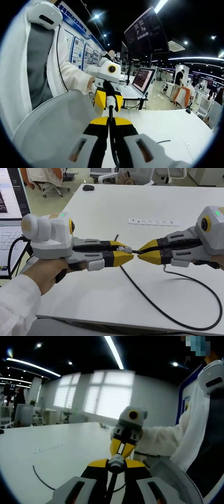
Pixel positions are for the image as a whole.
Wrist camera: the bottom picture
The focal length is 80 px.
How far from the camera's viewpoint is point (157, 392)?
6.892 feet

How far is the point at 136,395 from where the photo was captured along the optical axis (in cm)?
229.7

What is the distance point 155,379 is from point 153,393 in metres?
0.519

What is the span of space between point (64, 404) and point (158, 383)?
150.36 inches

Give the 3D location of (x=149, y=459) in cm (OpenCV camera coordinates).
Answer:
(63.0, 66.3, 111.1)

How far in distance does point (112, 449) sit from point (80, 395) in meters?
3.162

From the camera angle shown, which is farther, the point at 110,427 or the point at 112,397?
the point at 112,397

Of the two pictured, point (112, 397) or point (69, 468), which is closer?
point (69, 468)

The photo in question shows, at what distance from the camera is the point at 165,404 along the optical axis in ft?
6.656

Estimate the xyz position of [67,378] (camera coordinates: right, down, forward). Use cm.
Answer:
(-221.7, -206.4, 311.5)

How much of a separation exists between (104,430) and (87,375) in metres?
2.556

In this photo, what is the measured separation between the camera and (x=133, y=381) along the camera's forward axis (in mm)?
2304

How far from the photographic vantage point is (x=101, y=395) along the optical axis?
262.8cm

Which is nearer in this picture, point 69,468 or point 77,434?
point 69,468

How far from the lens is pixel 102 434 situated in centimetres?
118.0

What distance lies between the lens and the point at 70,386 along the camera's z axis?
3.035 meters

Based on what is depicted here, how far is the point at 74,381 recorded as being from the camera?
2970mm
